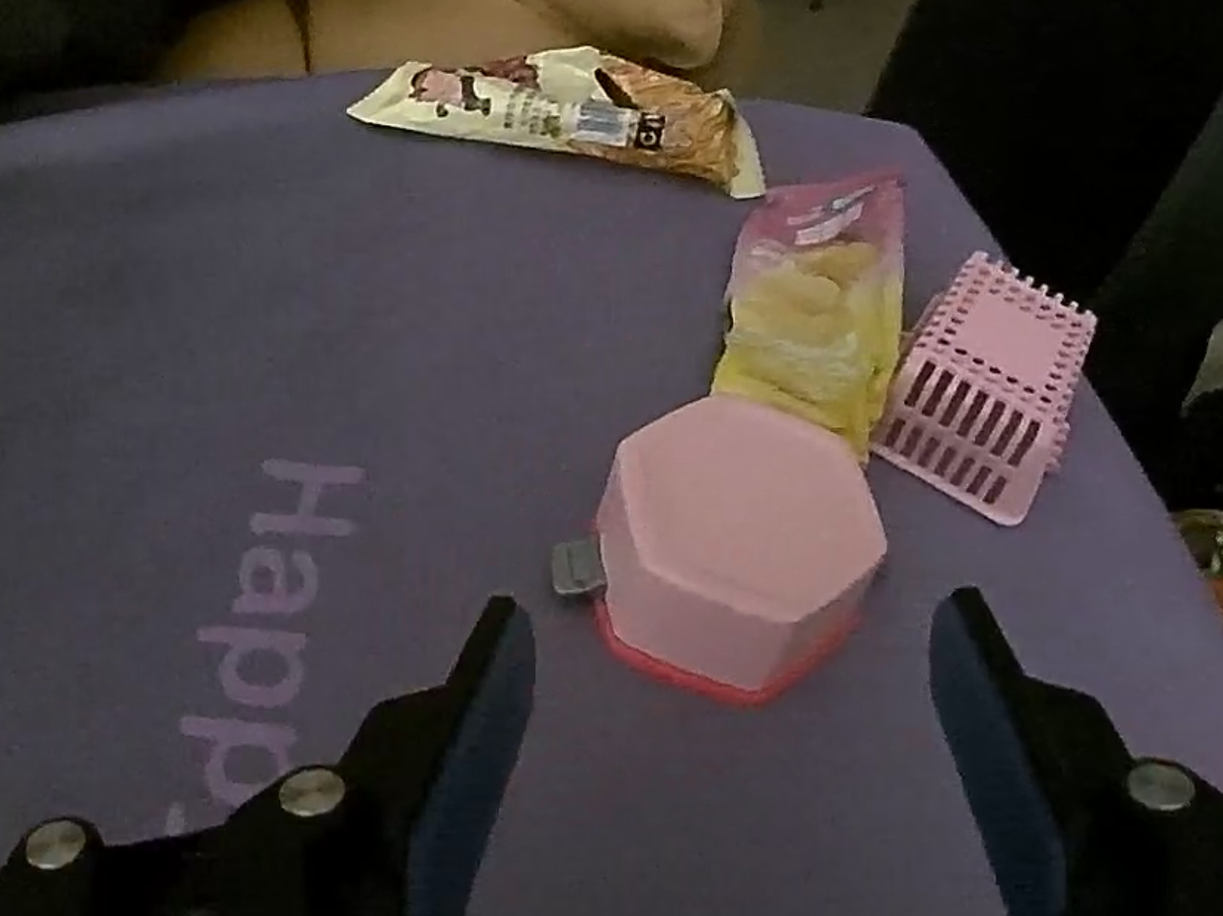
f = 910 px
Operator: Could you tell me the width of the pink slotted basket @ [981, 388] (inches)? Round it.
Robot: About 2 in.
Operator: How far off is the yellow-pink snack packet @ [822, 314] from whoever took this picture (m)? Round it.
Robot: Maybe 0.27 m.
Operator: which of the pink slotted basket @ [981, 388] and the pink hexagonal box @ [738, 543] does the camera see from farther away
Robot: The pink slotted basket is farther.
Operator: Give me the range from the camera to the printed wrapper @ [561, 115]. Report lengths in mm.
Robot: Roughly 316 mm from the viewpoint.
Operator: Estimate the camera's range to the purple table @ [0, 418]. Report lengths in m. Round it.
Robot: About 0.19 m.
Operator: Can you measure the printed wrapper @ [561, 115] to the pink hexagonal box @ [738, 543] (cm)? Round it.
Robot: Straight line: 19 cm.
